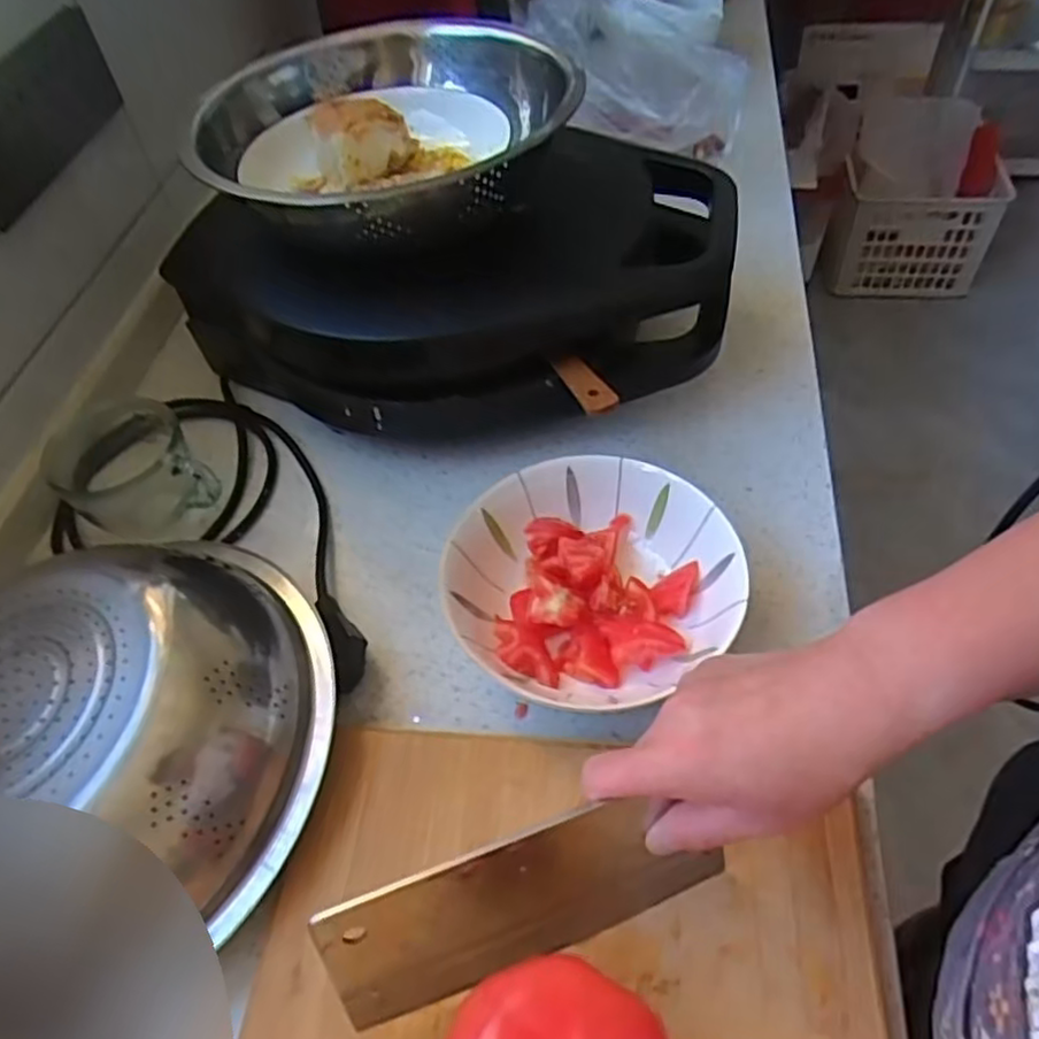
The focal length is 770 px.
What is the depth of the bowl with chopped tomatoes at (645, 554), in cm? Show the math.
Edge pixels: (442, 583), (750, 583)
Actual size: about 19.3 cm
Apparent size = 750 - 442 = 308 px
Depth = focal length * actual size / apparent size = 770 * 19.3 / 308 = 48.2 cm
